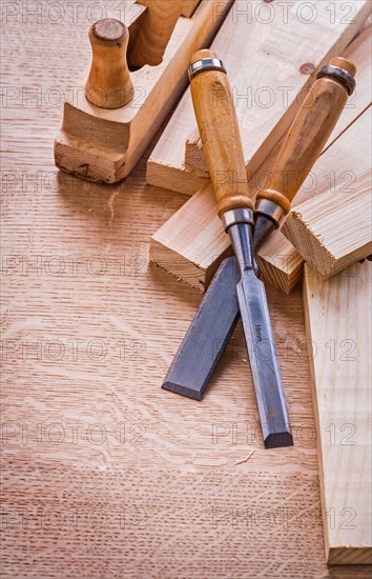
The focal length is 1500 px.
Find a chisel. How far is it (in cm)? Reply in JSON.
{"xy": [267, 215], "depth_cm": 99.2}
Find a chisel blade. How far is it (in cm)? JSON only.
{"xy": [264, 360], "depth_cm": 94.0}
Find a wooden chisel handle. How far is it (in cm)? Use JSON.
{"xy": [219, 131], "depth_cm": 99.3}
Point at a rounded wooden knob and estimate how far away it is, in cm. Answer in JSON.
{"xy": [109, 65], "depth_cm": 100.9}
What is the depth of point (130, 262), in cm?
102.2
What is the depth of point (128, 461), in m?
0.92
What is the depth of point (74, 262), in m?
1.02
